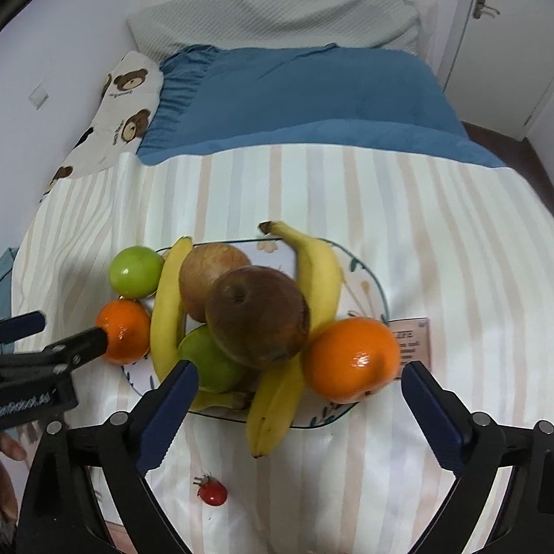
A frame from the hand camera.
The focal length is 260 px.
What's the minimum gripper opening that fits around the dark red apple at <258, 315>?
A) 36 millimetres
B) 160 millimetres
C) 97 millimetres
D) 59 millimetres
D
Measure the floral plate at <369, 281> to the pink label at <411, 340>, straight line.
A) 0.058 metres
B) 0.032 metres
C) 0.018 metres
A
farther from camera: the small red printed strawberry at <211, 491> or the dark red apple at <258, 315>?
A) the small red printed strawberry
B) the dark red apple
A
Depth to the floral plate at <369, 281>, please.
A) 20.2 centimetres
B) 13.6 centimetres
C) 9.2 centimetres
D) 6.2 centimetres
A
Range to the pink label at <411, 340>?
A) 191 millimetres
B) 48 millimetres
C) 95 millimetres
A
